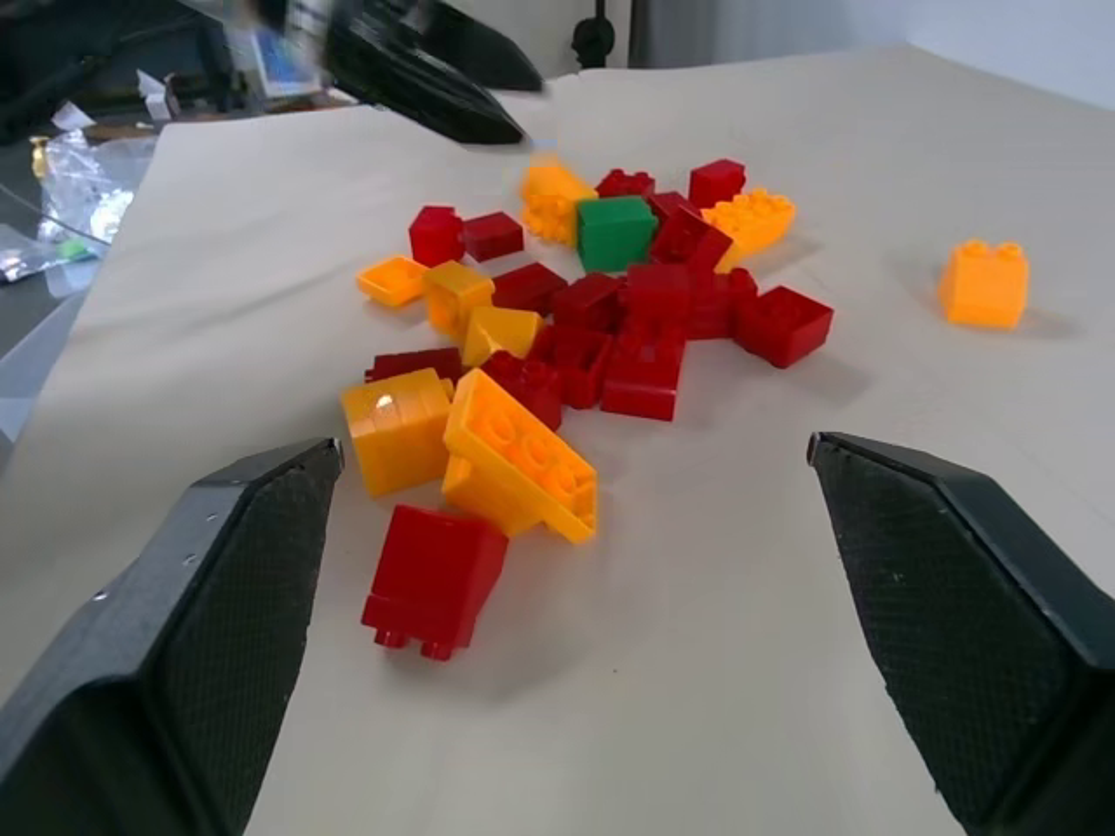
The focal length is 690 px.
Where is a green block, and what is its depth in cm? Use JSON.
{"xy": [617, 227], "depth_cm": 36.8}
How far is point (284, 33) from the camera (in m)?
0.26
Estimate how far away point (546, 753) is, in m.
0.18
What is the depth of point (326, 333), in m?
0.35
